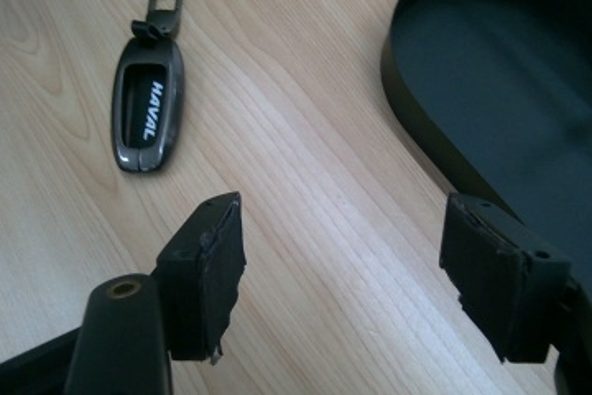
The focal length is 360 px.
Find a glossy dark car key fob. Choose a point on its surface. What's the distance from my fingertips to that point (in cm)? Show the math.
Where the fingertips would meet: pixel (340, 218), depth ≈ 11.2 cm
Glossy dark car key fob: pixel (148, 79), depth ≈ 21.5 cm
Ahead = object depth − fingertip depth = 21.5 − 11.2 = 10.3 cm
Right of the fingertips ≈ -10.7 cm
Down from the fingertips ≈ -7.7 cm
Total distance = √(ahead² + right² + down²) = √(10.3² + (-10.7)² + (-7.7)²) = 16.7 cm
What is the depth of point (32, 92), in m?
0.225
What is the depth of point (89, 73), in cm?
23.1
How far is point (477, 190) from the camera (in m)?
0.201
